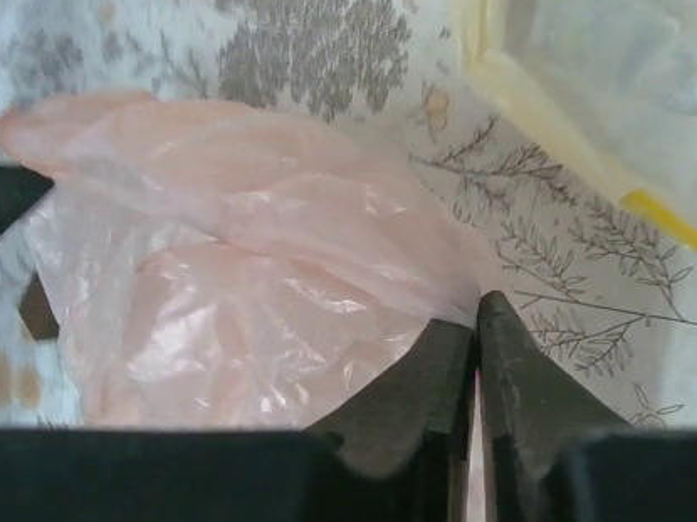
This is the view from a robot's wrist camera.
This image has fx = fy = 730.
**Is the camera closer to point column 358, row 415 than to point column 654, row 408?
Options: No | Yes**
Yes

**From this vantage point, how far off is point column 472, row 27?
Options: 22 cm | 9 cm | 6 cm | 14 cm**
22 cm

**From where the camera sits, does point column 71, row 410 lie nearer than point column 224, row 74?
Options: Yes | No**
No

